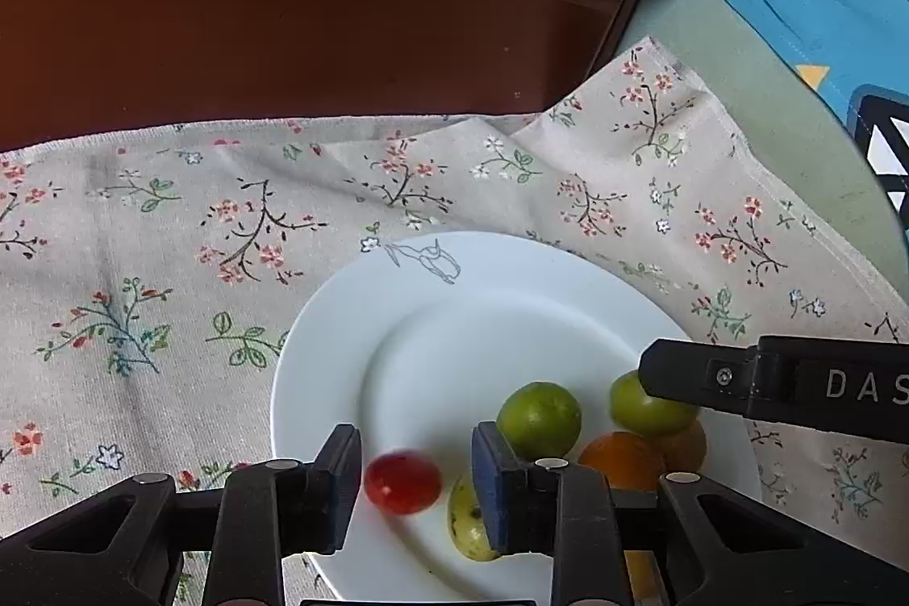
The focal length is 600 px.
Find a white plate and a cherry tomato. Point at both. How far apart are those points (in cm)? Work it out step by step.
White plate: pixel (411, 346), depth ≈ 23.6 cm
Cherry tomato: pixel (402, 481), depth ≈ 18.1 cm
Difference in the image plane ≈ 3.7 cm
Depth difference = 23.6 − 18.1 = 5.5 cm
Distance = √(difference in the image plane² + depth difference²) = √(3.7² + 5.5²) = 6.6 cm
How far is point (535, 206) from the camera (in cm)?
33.3
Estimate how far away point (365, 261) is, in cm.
24.8
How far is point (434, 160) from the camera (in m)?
0.34
